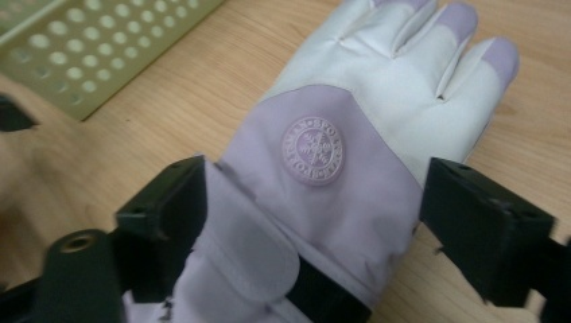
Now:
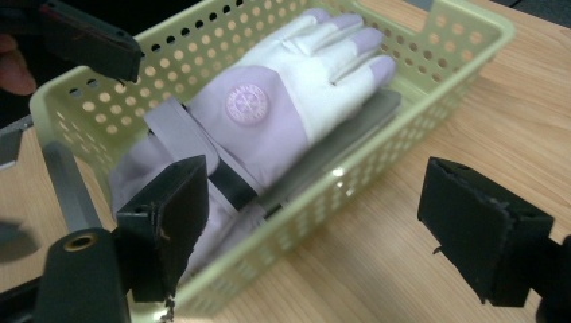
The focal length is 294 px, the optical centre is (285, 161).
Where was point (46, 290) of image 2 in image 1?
on the gripper
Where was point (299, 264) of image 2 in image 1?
[151, 75]
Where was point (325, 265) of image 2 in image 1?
[170, 71]
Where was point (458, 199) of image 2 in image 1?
on the gripper
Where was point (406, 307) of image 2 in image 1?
[226, 78]
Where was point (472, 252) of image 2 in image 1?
on the gripper
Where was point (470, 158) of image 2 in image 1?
out of view
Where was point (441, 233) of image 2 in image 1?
on the gripper
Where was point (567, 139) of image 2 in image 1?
out of view
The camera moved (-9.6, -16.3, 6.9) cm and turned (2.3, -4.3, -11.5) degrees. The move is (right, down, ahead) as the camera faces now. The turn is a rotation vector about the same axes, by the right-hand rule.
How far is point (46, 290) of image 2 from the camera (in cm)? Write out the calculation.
Same point in image 1: it moves with the camera, so can't triangulate
Depth by eye ~ 5.0 cm
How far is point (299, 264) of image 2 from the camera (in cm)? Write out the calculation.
Same point in image 1: (151, 75)
Lens distortion: small
With the camera's turn undone = (151, 75) rotated by (-2.3, 4.3, 11.5) degrees = (196, 68)
Parallax in y = 68 - 264 = -196 px
Pixels from centre = 68 - 161 = -93 px
Depth = (focal length * move down - pixels from centre * move ahead) / parallax = (294 * (-16.3) - (-93) * 6.9) / (-196) = (-4792.2 - (-641.7)) / (-196) = -4150.5 / (-196) = 21.2 cm
